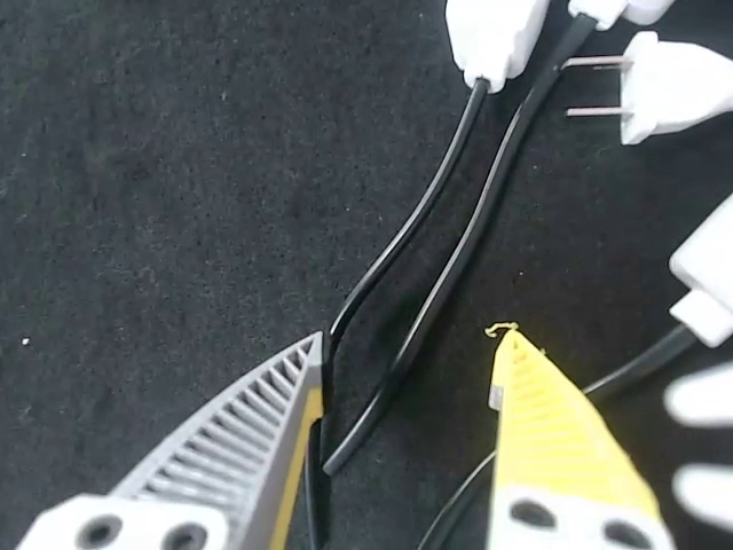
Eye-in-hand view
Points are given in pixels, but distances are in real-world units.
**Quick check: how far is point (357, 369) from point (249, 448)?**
5.7 centimetres

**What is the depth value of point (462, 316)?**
13.8 centimetres

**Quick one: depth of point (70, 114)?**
17.9 centimetres

